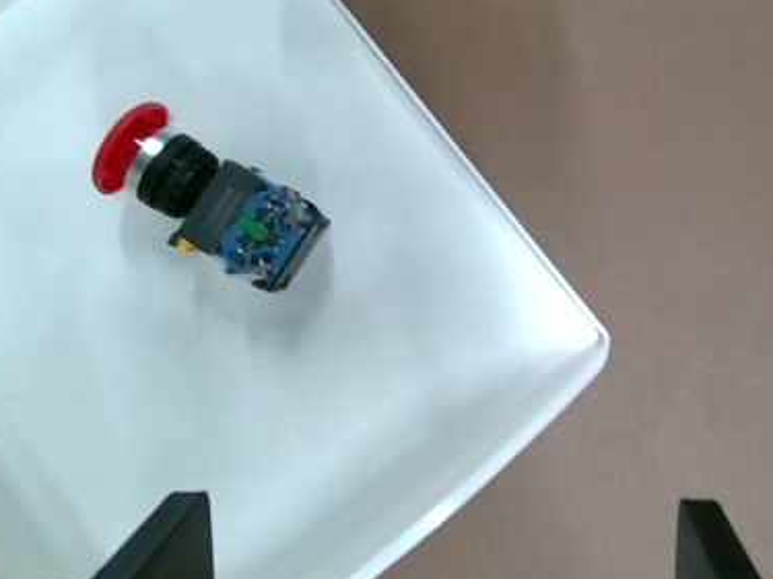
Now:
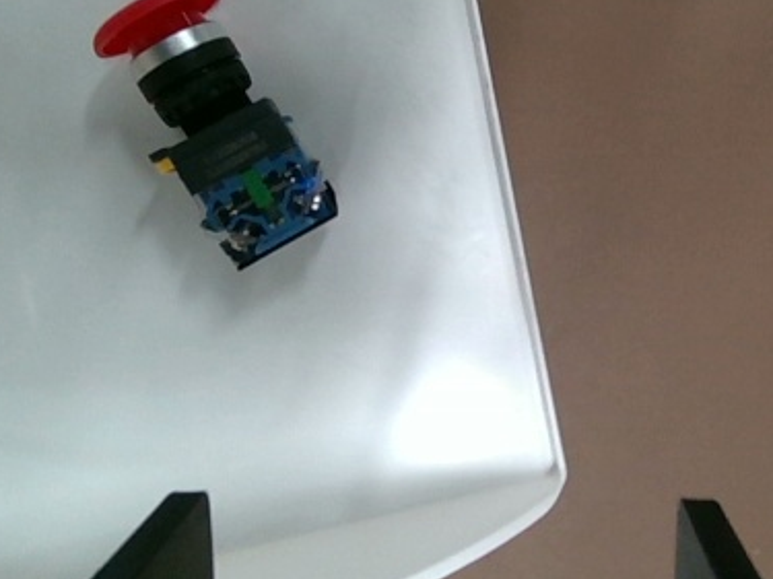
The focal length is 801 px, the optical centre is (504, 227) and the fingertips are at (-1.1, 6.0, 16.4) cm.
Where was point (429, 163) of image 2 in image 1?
[379, 150]
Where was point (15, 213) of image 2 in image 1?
[108, 338]
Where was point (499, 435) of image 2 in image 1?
[540, 326]
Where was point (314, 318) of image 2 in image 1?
[353, 309]
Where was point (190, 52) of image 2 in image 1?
[159, 155]
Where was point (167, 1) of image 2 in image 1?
[124, 127]
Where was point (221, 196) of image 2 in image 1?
[230, 245]
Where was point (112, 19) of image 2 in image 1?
[95, 161]
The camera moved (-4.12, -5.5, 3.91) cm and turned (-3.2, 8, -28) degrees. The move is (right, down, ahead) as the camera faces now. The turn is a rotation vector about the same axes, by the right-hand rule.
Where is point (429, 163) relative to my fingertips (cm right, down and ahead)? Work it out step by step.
Same point in image 1: (379, 150)
Lens distortion: small
Corrected for the turn = (379, 150) rotated by (3.2, -8, 28) degrees = (328, 24)
Disparity in y = 24 − 163 = -139 px
Pixels from centre = 24 − 227 = -203 px
Depth = (focal length × move down − pixels from centre × move ahead) ÷ disparity = (801 × (-5.5) − (-203) × 3.91) ÷ (-139) = (-4405.5 − (-793.73)) ÷ (-139) = -3611.77 ÷ (-139) = 26.0 cm
Right of the camera = (x − centre x) × depth ÷ focal length = (429 − 504) × 26.0 ÷ 801 = -2.4 cm
Down from the camera = (y − centre y) × depth ÷ focal length = (163 − 227) × 26.0 ÷ 801 = -2.1 cm
From the fingertips = (right, down, depth) − fingertips = (-2.4, -2.1, 26.0) − (-1.1, 6.0, 16.4) = (-1.3, -8.1, 9.6) cm
Between the fingers? no
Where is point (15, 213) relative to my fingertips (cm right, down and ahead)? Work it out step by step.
Same point in image 1: (108, 338)
Lens distortion: small
Corrected for the turn = (108, 338) rotated by (3.2, -8, 28) degrees = (-34, 58)
Disparity in y = 58 − 213 = -155 px
Pixels from centre = 58 − 227 = -169 px
Depth = (focal length × move down − pixels from centre × move ahead) ÷ disparity = (801 × (-5.5) − (-169) × 3.91) ÷ (-155) = (-4405.5 − (-660.79)) ÷ (-155) = -3744.71 ÷ (-155) = 24.2 cm
Right of the camera = (x − centre x) × depth ÷ focal length = (15 − 504) × 24.2 ÷ 801 = -14.8 cm
Down from the camera = (y − centre y) × depth ÷ focal length = (213 − 227) × 24.2 ÷ 801 = -0.4 cm
From the fingertips = (right, down, depth) − fingertips = (-14.8, -0.4, 24.2) − (-1.1, 6.0, 16.4) = (-13.7, -6.4, 7.8) cm
Between the fingers? no
